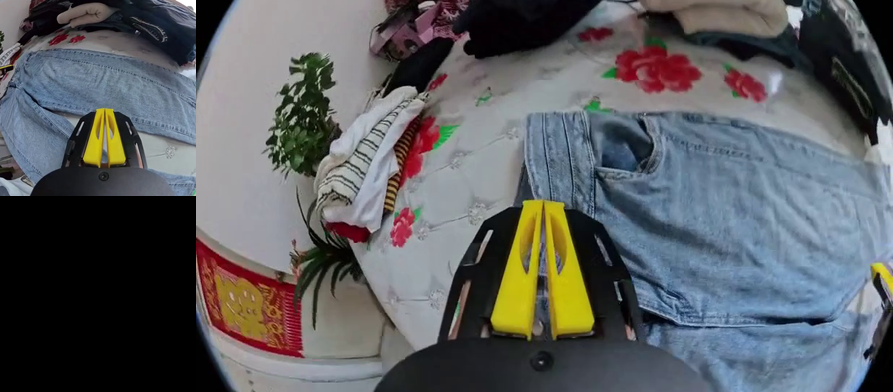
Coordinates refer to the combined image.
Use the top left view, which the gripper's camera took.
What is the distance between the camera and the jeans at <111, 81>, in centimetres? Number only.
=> 20.3
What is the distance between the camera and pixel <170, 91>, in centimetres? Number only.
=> 17.7
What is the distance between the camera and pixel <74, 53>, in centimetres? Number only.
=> 27.8
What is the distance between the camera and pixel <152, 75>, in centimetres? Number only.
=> 20.0
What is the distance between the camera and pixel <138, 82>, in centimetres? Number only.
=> 19.3
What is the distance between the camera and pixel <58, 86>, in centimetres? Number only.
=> 21.8
